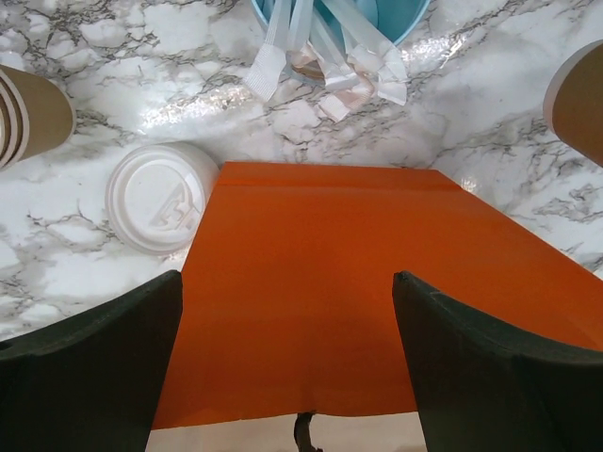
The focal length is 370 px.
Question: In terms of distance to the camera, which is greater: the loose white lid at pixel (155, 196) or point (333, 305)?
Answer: loose white lid at pixel (155, 196)

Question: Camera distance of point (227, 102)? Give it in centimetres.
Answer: 35.2

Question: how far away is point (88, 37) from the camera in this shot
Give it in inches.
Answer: 13.0

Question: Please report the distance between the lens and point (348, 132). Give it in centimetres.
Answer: 36.5

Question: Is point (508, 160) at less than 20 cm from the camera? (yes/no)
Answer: no

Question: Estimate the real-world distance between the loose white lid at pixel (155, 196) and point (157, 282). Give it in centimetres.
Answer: 22.8

